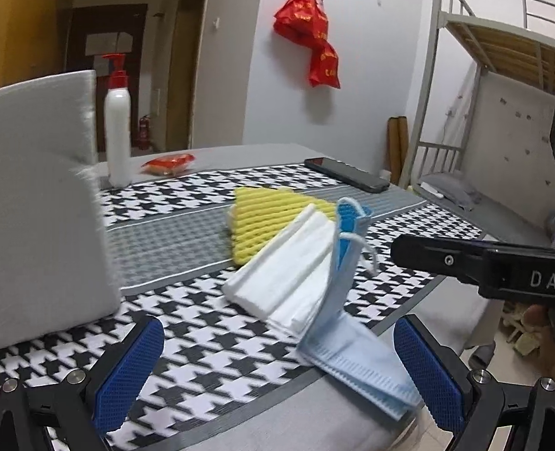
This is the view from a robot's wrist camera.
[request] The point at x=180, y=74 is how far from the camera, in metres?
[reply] 2.369 metres
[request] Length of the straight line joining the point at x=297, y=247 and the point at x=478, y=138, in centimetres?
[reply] 227.8 centimetres
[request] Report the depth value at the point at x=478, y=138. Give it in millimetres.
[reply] 1711 millimetres
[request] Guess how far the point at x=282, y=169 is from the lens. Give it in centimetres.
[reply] 50.9 centimetres
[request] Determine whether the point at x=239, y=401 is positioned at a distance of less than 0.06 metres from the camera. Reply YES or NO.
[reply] NO
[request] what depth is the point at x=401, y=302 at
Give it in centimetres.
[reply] 22.2 centimetres
